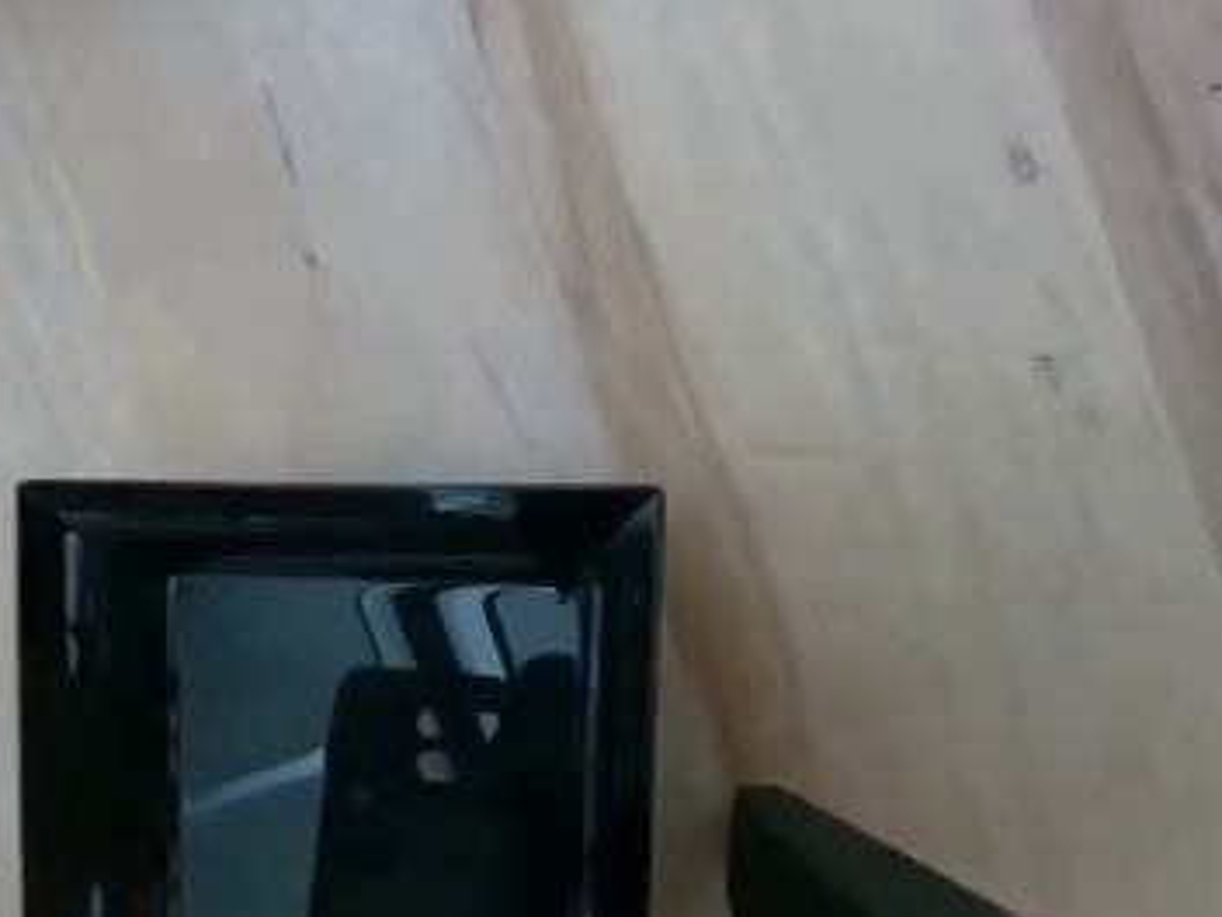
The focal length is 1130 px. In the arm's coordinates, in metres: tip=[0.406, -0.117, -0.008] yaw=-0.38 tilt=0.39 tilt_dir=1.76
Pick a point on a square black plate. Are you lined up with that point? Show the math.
Square black plate: at (335, 776)
Where the gripper would land: (612, 824)
Gap right in the image ≈ -0.025 m
Gap up in the image ≈ 0.005 m
Image right, in the arm's axes = (cos(yaw), sin(yaw)) = (cos(-0.38), sin(-0.38)) = (0.929, -0.371)
Image up, in the arm's axes = (-sin(yaw), cos(yaw)) = (0.371, 0.929)
Move = gap right × image right + gap up × image up = -0.025 × (0.929, -0.371) + 0.005 × (0.371, 0.929) = (-0.021, 0.014) m
Target = tip + move = (0.406, -0.117) + (-0.021, 0.014) = (0.385, -0.103) m
Distance to move = √((-0.021)² + 0.014²) = 0.025 m
Lined up (within 0.02 m)? 0.025 ≥ 0.02, so no
